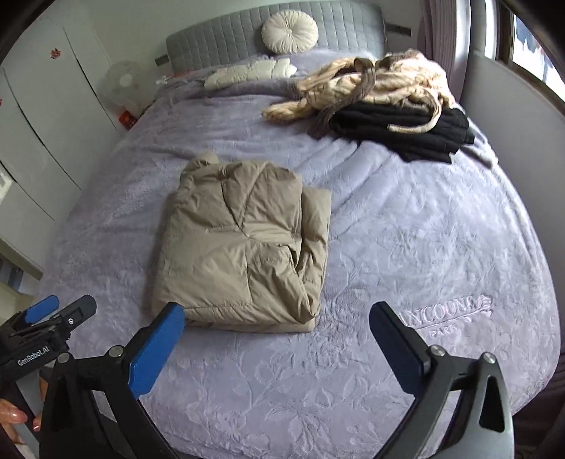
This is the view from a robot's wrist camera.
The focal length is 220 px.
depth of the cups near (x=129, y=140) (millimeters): not in the image
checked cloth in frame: no
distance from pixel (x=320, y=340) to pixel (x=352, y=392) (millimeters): 80
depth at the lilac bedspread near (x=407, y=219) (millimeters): 337
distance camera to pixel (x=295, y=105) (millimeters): 585
